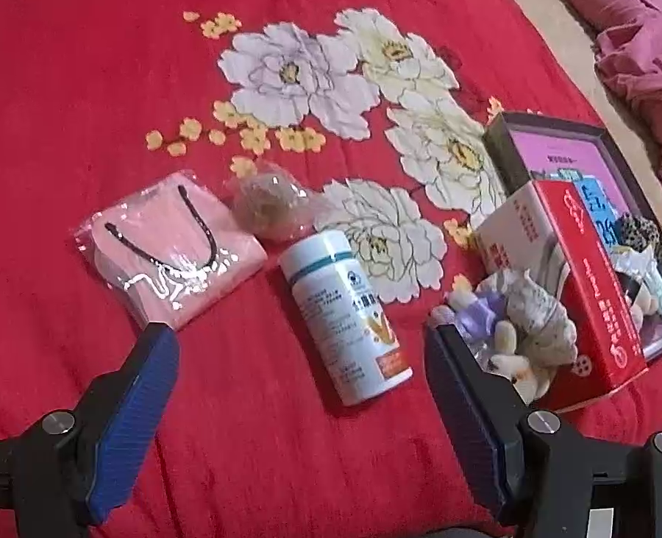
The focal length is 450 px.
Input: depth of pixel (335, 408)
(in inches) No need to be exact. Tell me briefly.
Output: The camera is separated from pixel (335, 408) by 11 in.
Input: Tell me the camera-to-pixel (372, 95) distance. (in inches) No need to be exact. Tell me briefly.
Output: Seen from the camera, pixel (372, 95) lies at a depth of 18 in.
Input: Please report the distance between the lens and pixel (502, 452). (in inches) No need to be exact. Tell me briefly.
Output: From the lens, pixel (502, 452) is about 3 in away.
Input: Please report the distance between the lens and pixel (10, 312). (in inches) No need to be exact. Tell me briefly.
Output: Pixel (10, 312) has a depth from the camera of 9 in.
